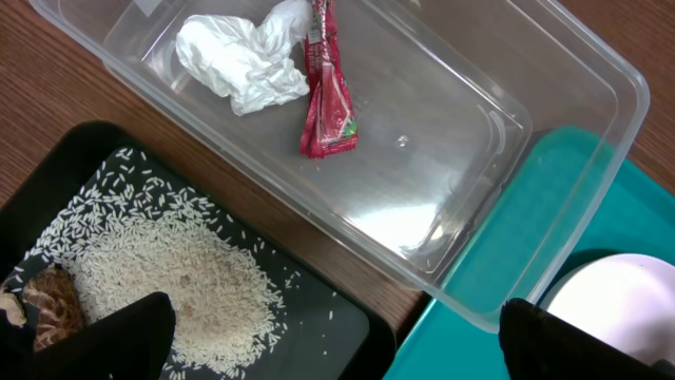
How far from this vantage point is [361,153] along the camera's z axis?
288 mm

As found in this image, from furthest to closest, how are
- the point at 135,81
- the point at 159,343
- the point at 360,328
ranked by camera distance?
1. the point at 360,328
2. the point at 135,81
3. the point at 159,343

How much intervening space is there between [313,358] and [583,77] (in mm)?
281

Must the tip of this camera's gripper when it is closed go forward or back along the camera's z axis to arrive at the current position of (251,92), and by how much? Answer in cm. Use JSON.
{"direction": "forward", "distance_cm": 12.5}

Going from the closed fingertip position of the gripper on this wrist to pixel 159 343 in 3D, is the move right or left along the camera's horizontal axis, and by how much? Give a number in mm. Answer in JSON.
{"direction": "left", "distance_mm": 46}

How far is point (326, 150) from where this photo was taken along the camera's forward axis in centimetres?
25.5

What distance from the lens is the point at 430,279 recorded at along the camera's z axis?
287mm

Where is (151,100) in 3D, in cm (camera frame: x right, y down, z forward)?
(-14.6, -7.1, 26.5)

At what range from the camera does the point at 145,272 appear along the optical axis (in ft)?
0.84

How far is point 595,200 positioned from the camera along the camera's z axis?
0.646 feet

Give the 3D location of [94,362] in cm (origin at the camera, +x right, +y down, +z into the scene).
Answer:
(-4.7, 3.3, 6.5)

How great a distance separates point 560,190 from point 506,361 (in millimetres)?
271

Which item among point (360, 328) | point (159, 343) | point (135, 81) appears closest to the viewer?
point (159, 343)

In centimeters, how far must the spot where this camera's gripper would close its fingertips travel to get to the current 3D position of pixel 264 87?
16.8

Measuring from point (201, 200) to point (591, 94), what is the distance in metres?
0.29

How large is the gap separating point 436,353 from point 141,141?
11.52 inches

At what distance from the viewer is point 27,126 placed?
25.7 cm

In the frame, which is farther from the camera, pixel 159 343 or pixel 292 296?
pixel 292 296

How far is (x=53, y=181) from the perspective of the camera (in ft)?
0.77

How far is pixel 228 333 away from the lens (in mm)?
264

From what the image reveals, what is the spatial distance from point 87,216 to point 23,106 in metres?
0.10

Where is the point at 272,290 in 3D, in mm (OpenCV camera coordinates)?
(-53, 79, 271)

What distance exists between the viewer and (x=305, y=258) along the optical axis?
27.9 centimetres

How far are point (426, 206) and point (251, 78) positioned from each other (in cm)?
17.3

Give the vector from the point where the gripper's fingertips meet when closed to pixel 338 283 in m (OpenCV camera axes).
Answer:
(0.000, 0.042, 0.187)

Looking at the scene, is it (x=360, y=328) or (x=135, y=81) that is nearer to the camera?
(x=135, y=81)

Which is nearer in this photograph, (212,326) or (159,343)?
(159,343)
